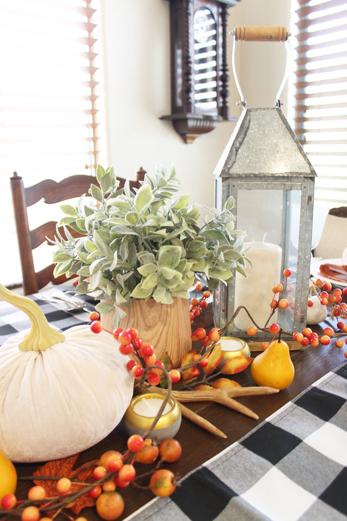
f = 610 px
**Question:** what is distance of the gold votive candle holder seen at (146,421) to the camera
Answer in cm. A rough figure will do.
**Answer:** About 76 cm.

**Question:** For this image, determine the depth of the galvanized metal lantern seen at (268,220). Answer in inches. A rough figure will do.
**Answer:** About 41 in.

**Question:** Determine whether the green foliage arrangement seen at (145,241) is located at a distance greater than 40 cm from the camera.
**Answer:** Yes.

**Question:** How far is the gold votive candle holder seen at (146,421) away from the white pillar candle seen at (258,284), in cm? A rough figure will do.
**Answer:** About 36 cm.

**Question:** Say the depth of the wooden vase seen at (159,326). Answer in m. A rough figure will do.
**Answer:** About 0.89 m.

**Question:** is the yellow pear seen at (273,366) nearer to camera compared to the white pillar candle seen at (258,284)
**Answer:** Yes.

